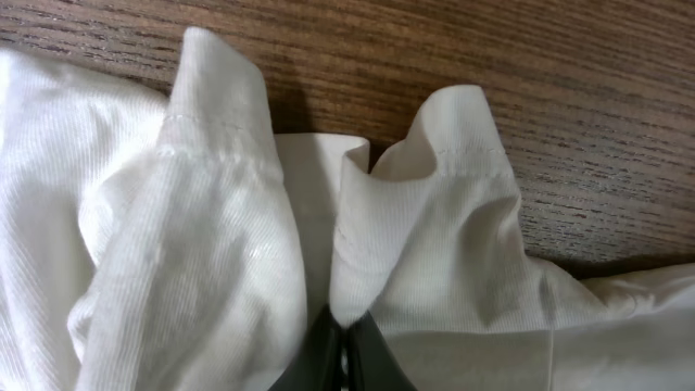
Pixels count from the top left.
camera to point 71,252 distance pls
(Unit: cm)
8.6 cm.
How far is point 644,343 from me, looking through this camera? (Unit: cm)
11.4 cm.
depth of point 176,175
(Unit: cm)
7.7 cm.
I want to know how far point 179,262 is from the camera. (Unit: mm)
80 mm.
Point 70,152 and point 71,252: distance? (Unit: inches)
1.0 in.
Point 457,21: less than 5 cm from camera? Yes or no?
No.
